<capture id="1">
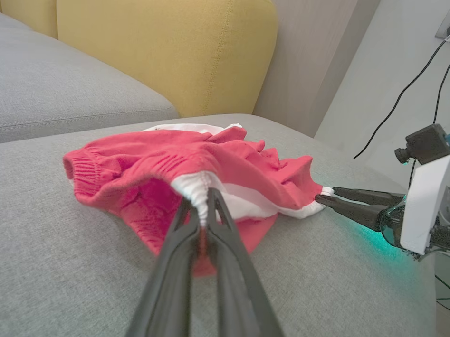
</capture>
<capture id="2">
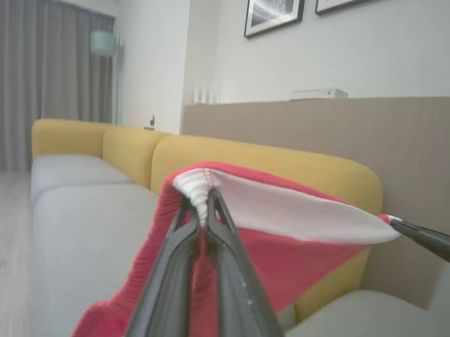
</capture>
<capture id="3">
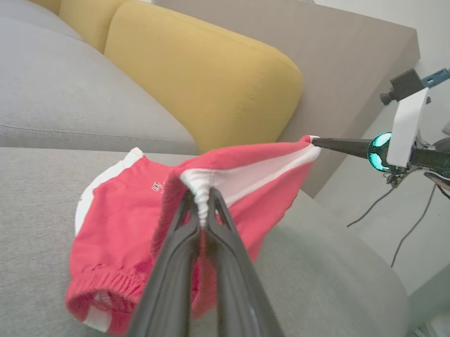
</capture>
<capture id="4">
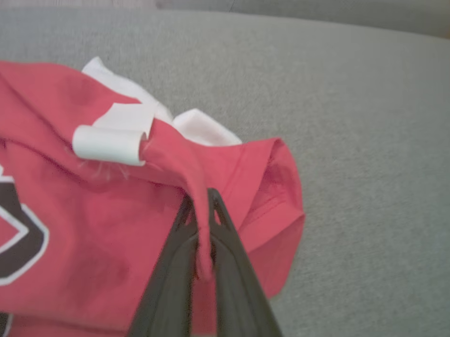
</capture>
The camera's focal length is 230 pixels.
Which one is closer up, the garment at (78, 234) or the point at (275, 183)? garment at (78, 234)
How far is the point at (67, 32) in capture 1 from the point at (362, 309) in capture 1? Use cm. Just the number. 146.5
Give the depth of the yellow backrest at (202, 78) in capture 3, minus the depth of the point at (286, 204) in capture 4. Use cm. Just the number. 65.9
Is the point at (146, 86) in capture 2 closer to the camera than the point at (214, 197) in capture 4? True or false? false
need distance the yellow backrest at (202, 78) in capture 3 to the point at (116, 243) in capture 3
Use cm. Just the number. 69.5
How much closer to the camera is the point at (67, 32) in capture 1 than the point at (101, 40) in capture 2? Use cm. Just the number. 135.9
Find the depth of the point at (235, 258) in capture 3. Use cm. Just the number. 6.8
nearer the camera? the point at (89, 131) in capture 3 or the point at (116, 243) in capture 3 point at (116, 243) in capture 3
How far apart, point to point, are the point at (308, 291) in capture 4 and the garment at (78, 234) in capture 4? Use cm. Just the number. 13.5
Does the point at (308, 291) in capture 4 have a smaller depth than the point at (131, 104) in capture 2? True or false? true
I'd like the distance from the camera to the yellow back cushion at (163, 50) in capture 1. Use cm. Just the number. 70.9
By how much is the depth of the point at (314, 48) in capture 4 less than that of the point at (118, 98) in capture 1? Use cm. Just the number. 29.3
